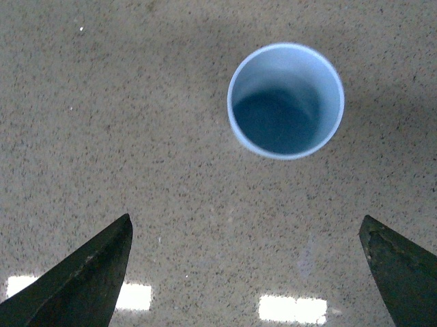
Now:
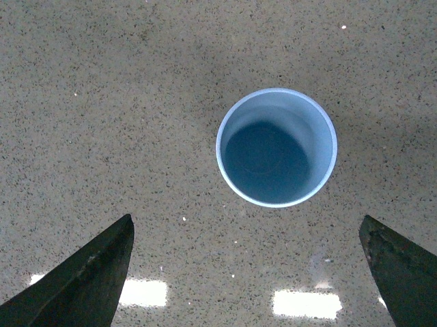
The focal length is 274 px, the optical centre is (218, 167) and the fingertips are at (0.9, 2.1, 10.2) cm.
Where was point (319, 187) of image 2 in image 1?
[320, 145]
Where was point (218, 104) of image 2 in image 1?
[223, 77]
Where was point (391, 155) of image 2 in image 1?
[388, 132]
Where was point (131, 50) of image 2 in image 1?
[138, 20]
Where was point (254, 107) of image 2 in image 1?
[260, 69]
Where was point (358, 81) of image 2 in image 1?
[358, 60]
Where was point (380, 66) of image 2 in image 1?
[379, 47]
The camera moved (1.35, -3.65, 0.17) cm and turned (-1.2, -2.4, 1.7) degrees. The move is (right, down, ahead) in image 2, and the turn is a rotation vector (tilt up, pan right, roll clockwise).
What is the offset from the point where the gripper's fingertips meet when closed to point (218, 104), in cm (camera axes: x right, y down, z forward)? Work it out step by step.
Match in image 1: (223, 77)
Lens distortion: small
With the camera's turn undone = (223, 77) rotated by (1.2, 2.4, -1.7) degrees = (232, 70)
Shift in y = 70 - 104 = -34 px
Pixels from centre = 70 - 167 = -97 px
Depth = (focal length * move down - pixels from centre * move ahead) / shift = (274 * (-3.65) - (-97) * 0.17) / (-34) = (-1000.1 - (-16.49)) / (-34) = -983.61 / (-34) = 28.9 cm
Right of the camera = (x - centre x) * depth / focal length = (218 - 218) * 28.9 / 274 = 0.0 cm
Down from the camera = (y - centre y) * depth / focal length = (104 - 167) * 28.9 / 274 = -6.6 cm
From the fingertips = (right, down, depth) - fingertips = (0.0, -6.6, 28.9) - (0.9, 2.1, 10.2) = (-0.9, -8.7, 18.7) cm
Is that point where the fingertips would close? no
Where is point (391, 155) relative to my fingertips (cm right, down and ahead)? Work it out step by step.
Match in image 1: (388, 132)
Lens distortion: small
With the camera's turn undone = (388, 132) rotated by (1.2, 2.4, -1.7) degrees = (404, 120)
Shift in y = 120 - 155 = -35 px
Pixels from centre = 120 - 167 = -47 px
Depth = (focal length * move down - pixels from centre * move ahead) / shift = (274 * (-3.65) - (-47) * 0.17) / (-35) = (-1000.1 - (-7.99)) / (-35) = -992.11 / (-35) = 28.3 cm
Right of the camera ≈ 18.1 cm
Down from the camera ≈ -1.2 cm
From the fingertips = (right, down, depth) - fingertips = (18.1, -1.2, 28.3) - (0.9, 2.1, 10.2) = (17.2, -3.3, 18.1) cm
Is that point where the fingertips would close? no
